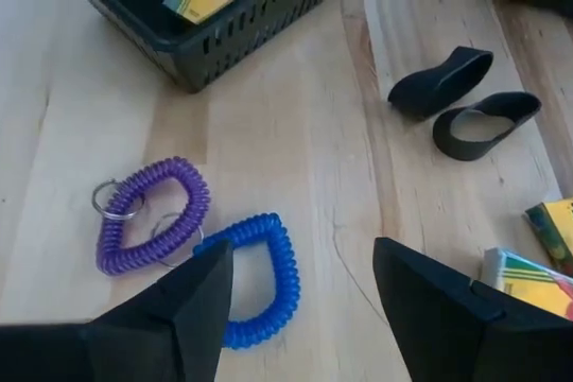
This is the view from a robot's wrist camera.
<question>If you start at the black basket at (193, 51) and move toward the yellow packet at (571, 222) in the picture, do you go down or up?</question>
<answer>down</answer>
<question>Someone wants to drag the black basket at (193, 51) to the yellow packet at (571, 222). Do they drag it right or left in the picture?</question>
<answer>right</answer>
